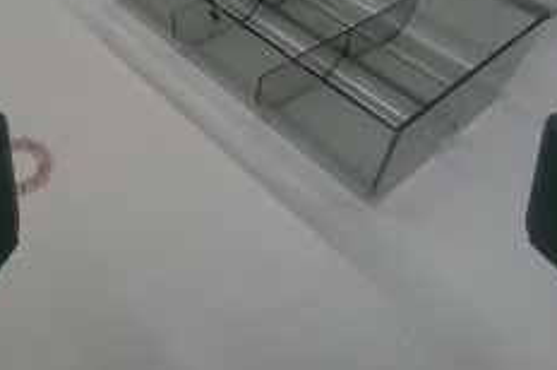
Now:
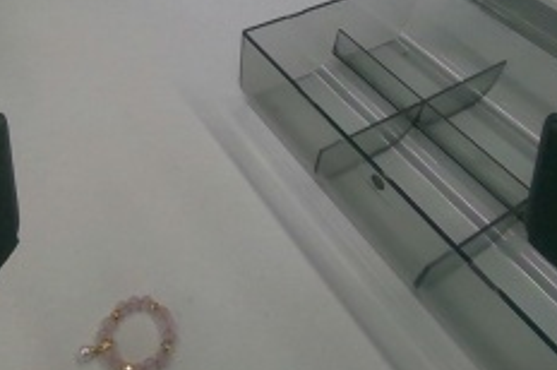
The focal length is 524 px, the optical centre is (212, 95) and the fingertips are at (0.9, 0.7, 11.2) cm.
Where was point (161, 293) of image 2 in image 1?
[38, 134]
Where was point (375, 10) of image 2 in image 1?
out of view
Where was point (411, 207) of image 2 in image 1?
[252, 34]
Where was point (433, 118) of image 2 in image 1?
out of view
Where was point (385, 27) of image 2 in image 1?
out of view
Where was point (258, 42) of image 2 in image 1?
out of view
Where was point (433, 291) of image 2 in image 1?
[279, 113]
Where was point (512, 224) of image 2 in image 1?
[349, 65]
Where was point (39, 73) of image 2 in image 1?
out of view
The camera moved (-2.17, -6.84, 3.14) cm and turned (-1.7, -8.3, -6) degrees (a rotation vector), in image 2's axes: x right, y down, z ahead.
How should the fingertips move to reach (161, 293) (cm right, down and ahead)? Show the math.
Same point in image 1: (38, 134)
Lens distortion: small
With the camera's turn undone = (38, 134) rotated by (1.7, 8.3, 6) degrees = (117, 103)
Shift in y = 103 - 293 = -190 px
Pixels from centre = 103 - 95 = 8 px
Depth = (focal length × move down - pixels from centre × move ahead) / shift = (524 × (-6.84) - 8 × 3.14) / (-190) = (-3584.16 - 25.12) / (-190) = -3609.28 / (-190) = 19.0 cm
Right of the camera = (x - centre x) × depth / focal length = (161 - 212) × 19.0 / 524 = -1.8 cm
Down from the camera = (y - centre y) × depth / focal length = (293 - 95) × 19.0 / 524 = 7.2 cm
From the fingertips = (right, down, depth) - fingertips = (-1.8, 7.2, 19.0) - (0.9, 0.7, 11.2) = (-2.7, 6.5, 7.8) cm
Is that point where the fingertips would close? no
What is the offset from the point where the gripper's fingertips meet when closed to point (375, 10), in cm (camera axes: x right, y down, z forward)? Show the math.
Same point in image 1: out of view, so can't triangulate
Depth ≈ 27.9 cm
Right of the camera = (x - centre x) × depth / focal length = (375 - 212) × 27.9 / 524 = 8.7 cm
Down from the camera = (y - centre y) × depth / focal length = (10 - 95) × 27.9 / 524 = -4.5 cm
From the fingertips = (right, down, depth) - fingertips = (8.7, -4.5, 27.9) - (0.9, 0.7, 11.2) = (7.8, -5.2, 16.7) cm
Is that point where the fingertips would close? no
